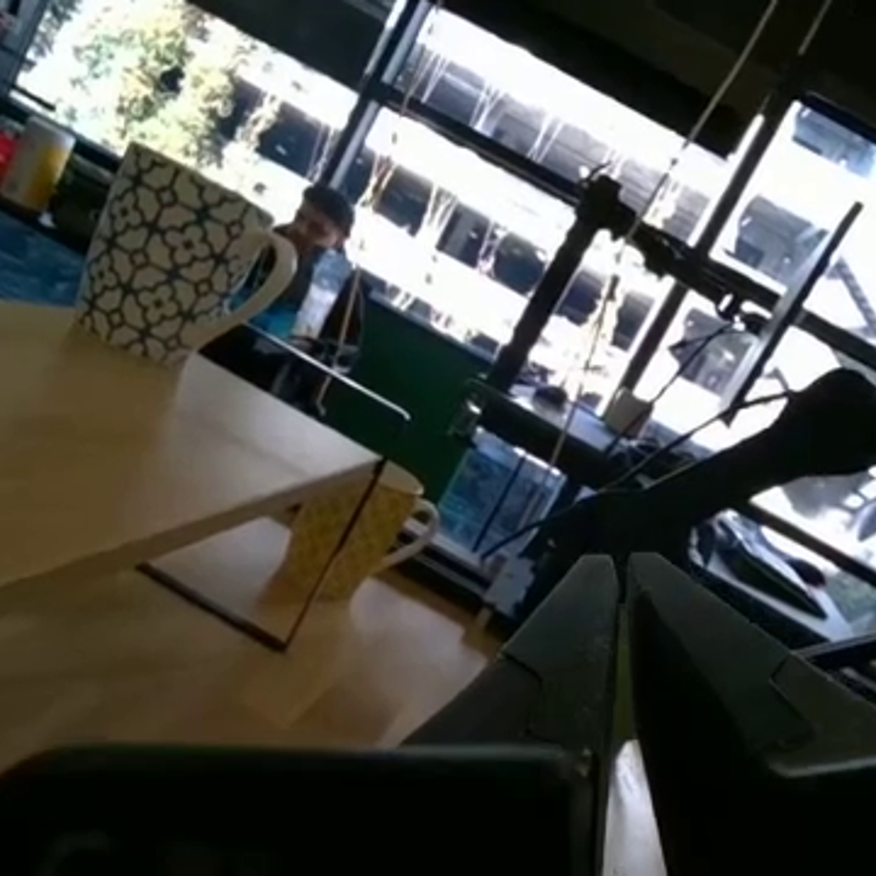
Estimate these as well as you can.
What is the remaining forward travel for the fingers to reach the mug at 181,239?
About 33.8 cm along the axis.

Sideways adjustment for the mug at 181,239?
Best guess: 20.7 cm left.

